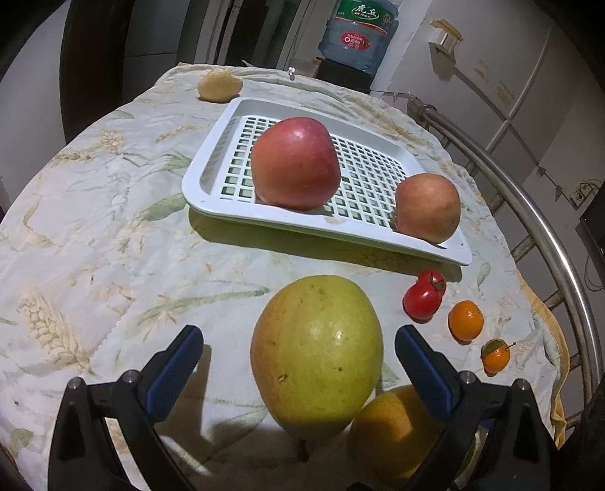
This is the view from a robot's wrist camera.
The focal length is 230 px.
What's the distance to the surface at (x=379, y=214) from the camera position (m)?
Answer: 0.240
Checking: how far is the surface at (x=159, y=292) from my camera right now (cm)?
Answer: 12.7
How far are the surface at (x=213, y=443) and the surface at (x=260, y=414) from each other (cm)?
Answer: 3.2
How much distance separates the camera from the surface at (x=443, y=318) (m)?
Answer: 0.193
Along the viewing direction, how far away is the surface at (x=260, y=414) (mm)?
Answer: 105
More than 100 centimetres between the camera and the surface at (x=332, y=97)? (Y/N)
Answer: N
